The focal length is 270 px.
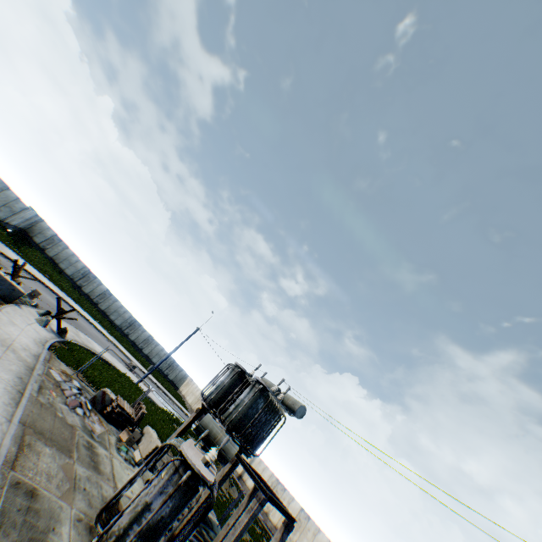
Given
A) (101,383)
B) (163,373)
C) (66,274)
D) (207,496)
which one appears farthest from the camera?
(163,373)

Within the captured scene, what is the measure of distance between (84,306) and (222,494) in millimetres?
29208

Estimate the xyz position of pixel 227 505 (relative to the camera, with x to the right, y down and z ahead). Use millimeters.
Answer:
(-3244, 17416, 20156)

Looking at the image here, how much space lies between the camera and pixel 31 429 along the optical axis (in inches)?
333

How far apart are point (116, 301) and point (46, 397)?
3975 cm

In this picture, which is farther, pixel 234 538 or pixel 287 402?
pixel 287 402

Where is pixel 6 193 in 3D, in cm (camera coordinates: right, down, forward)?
(-2843, -832, 2911)

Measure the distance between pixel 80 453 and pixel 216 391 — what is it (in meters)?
6.84

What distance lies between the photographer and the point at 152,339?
164 ft

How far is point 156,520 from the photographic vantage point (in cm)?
698

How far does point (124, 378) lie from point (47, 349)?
10.8 m

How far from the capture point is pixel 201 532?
43.3 ft

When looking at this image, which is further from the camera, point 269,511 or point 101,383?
point 269,511

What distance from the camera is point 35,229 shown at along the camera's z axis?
3991 centimetres

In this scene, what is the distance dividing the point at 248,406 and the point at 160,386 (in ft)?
102

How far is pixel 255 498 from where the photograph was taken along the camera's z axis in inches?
384

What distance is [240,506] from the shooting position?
1190cm

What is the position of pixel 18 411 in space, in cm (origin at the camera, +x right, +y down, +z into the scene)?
(-801, 444, 859)

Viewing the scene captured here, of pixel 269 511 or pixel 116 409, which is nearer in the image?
pixel 116 409

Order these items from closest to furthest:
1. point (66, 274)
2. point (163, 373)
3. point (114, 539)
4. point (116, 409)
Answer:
1. point (114, 539)
2. point (116, 409)
3. point (66, 274)
4. point (163, 373)

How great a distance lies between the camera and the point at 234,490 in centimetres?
2662

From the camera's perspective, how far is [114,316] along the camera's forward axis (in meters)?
46.2

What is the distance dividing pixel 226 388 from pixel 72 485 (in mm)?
8200
